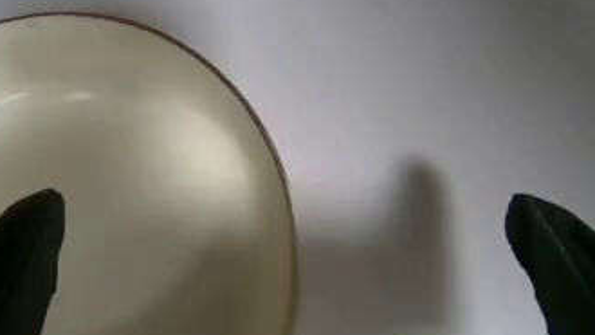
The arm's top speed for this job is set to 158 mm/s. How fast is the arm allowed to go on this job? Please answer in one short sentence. The arm may move at up to 158 mm/s.
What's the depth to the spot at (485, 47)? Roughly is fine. Around 19 cm
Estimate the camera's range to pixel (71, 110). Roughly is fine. Around 19 cm
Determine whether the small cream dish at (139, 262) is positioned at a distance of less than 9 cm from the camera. No
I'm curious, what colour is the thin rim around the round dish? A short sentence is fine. The dish's rim is brown.
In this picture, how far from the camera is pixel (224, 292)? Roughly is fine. Around 18 cm
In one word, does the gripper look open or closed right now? Open
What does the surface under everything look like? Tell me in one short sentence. It is a smooth, plain, pale grey-white surface.
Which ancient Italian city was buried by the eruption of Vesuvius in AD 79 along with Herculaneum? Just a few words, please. The city of Pompeii
